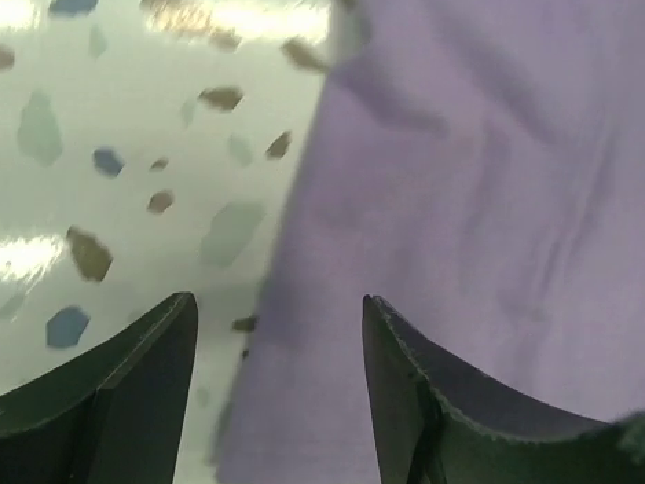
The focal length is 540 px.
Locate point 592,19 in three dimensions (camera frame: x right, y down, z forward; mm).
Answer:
(107, -88, 209)

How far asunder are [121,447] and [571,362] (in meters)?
0.22

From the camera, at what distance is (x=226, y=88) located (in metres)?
0.17

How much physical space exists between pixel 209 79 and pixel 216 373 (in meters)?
0.10

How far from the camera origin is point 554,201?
22.4cm

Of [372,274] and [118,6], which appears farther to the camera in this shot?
[372,274]

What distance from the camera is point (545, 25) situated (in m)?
0.20

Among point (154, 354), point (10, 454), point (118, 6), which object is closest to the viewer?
point (10, 454)

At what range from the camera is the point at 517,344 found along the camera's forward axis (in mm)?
236

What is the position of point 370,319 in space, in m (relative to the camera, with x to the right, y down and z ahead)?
(0.012, 0.019, 0.131)

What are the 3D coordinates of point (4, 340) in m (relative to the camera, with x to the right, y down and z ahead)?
(-0.102, 0.032, 0.170)

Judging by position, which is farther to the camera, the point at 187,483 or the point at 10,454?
the point at 187,483

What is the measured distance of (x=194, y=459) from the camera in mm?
201

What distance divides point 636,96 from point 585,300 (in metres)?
0.09

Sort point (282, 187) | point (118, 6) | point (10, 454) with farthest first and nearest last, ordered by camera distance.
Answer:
point (282, 187) > point (118, 6) > point (10, 454)

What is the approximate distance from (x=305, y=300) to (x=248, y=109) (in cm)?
7.2

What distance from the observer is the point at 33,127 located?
0.16 m

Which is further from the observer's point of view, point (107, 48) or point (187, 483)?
point (187, 483)

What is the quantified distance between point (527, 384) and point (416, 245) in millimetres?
89

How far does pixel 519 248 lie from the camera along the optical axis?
8.82 inches

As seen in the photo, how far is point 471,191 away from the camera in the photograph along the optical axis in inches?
8.30

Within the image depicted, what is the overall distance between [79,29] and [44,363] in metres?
0.11

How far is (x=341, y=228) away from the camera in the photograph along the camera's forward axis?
0.20m
